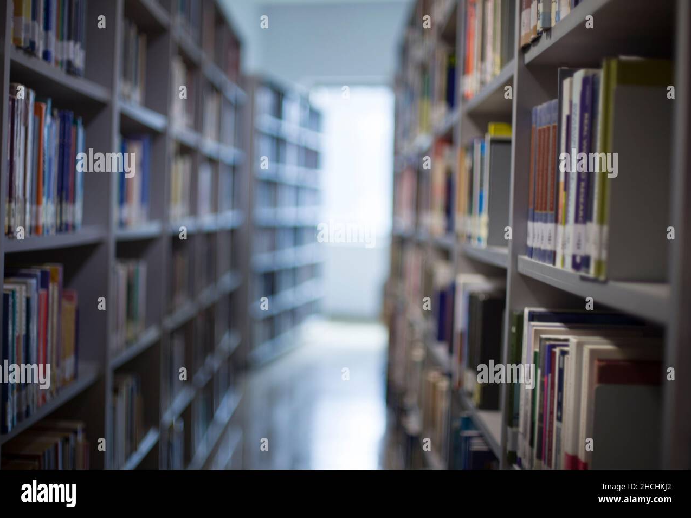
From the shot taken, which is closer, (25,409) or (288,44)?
(25,409)

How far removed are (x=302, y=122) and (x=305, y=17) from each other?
1.72 m

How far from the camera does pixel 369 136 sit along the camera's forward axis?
7980mm

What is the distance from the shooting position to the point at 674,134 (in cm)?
65

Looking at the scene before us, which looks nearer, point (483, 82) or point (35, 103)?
point (35, 103)

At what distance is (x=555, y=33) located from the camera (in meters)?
1.06

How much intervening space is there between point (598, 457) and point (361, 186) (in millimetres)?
7161

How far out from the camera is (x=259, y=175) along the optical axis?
538 centimetres

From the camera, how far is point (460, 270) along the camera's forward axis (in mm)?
2013

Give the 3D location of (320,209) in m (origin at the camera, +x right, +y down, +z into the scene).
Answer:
(-0.30, -0.58, 7.42)

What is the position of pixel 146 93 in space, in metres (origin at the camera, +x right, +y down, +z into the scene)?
(-0.77, -0.64, 2.44)

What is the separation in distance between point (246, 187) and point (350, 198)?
2.92 metres

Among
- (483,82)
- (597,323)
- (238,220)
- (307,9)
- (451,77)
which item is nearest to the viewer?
(597,323)

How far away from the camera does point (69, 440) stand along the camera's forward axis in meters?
1.68

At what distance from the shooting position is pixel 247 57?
725 centimetres

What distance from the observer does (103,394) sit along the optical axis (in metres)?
1.84

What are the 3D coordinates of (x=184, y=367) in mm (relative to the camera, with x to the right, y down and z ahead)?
(-770, 519, 3011)

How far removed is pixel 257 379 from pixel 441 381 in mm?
2970

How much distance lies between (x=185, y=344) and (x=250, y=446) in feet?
2.73

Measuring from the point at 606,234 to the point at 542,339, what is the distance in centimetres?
35

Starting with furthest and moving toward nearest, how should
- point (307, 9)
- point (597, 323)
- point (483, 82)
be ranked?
point (307, 9)
point (483, 82)
point (597, 323)

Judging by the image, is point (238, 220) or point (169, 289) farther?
point (238, 220)

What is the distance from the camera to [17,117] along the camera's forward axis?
1.30 meters
